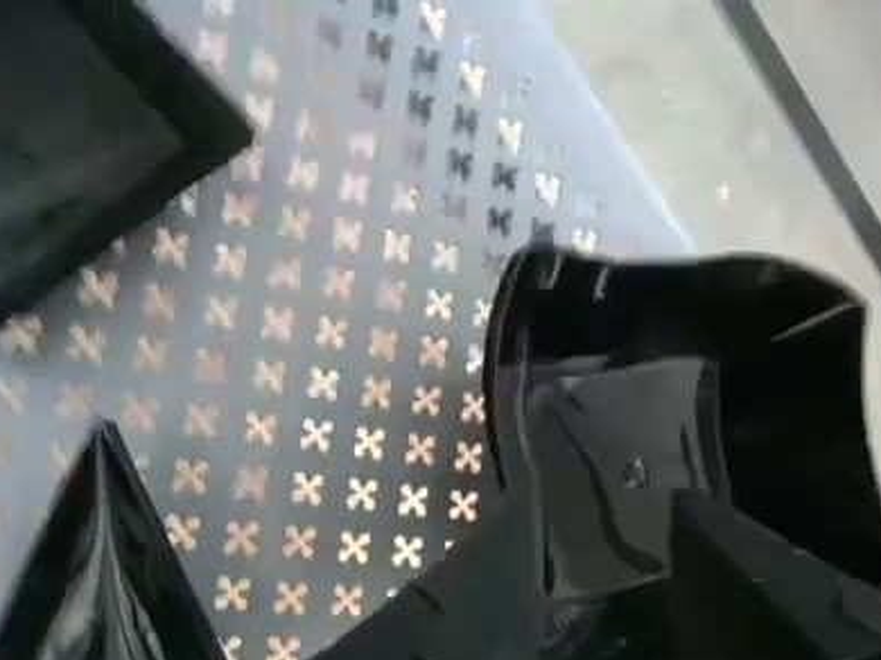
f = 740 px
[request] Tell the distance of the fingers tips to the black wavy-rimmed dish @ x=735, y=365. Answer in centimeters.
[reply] 8.0 centimeters.
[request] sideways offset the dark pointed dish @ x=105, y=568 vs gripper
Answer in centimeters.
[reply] Left by 7.9 centimeters.
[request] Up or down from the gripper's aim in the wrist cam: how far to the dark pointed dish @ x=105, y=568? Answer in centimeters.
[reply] Down by 0.7 centimeters.
